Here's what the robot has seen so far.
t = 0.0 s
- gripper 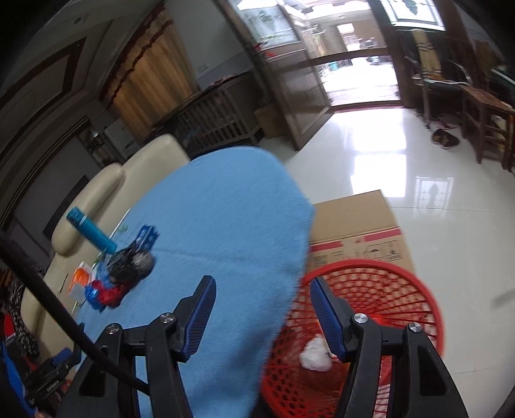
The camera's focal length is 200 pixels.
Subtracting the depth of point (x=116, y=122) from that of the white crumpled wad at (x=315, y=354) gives -112 in.
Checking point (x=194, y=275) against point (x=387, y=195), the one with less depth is point (x=194, y=275).
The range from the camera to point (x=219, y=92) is 65 in.
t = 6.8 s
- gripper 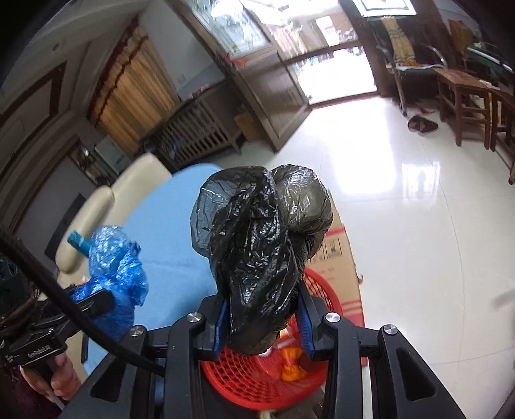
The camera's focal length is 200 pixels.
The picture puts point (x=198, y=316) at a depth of 3 in.
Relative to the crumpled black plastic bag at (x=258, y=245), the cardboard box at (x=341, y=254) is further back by 13 in.
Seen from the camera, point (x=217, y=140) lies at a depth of 84 in.
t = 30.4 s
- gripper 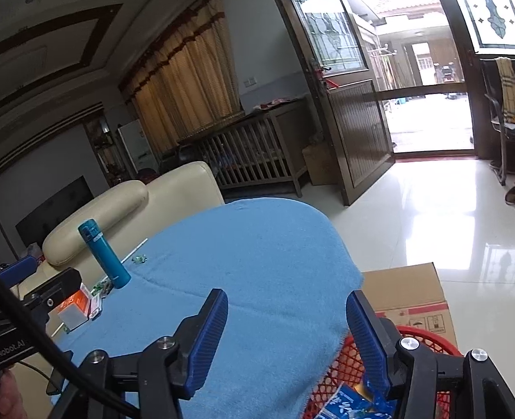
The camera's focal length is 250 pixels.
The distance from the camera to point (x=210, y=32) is 100 in.
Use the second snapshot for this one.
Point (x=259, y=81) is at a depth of 56 in.
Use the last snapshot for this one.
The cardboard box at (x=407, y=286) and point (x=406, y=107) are 93 in apart.
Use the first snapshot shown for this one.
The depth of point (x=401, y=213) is 33 in.
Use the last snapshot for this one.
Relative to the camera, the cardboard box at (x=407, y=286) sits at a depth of 20 in.
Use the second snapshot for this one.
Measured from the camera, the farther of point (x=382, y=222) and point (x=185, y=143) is point (x=185, y=143).
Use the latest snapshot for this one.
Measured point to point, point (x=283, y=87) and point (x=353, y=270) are 101 in apart.
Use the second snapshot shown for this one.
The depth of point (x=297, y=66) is 71 in.
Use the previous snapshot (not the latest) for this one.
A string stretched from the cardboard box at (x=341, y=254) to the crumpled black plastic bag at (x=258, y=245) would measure 15 in.
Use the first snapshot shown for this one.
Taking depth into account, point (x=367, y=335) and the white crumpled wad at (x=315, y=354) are 10 in apart.
